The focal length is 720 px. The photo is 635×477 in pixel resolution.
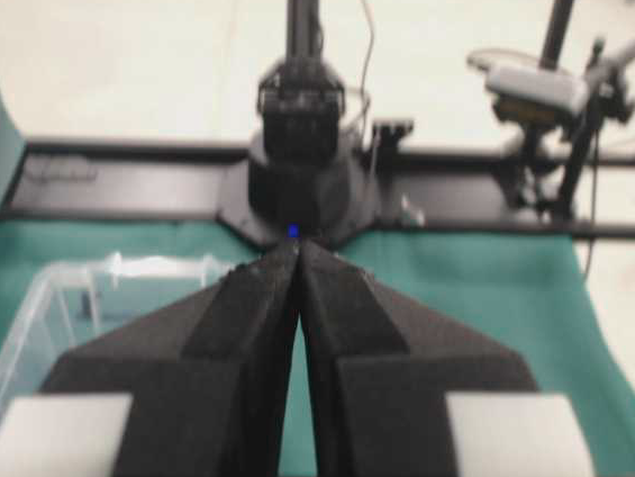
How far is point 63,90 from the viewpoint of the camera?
207.7 centimetres

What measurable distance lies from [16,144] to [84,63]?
4.664ft

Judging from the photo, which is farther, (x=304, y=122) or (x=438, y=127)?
(x=438, y=127)

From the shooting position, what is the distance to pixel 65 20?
250.7 cm

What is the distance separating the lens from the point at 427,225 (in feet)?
2.82

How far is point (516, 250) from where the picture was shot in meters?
0.84

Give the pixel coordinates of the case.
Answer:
[79,294]

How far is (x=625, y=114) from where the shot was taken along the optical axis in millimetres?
824

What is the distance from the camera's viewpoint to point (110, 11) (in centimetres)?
259.0

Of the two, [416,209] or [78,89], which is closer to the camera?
[416,209]

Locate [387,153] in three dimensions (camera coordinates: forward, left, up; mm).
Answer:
(965, -94, 114)

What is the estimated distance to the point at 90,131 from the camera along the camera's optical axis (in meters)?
1.90

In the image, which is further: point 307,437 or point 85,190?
point 85,190

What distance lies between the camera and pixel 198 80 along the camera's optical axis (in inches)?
86.16

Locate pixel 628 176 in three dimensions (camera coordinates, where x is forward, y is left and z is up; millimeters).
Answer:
(986, -424, 85)

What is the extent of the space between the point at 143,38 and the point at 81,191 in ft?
5.49

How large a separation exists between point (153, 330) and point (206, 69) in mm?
2265

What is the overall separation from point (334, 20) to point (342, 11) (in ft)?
0.32
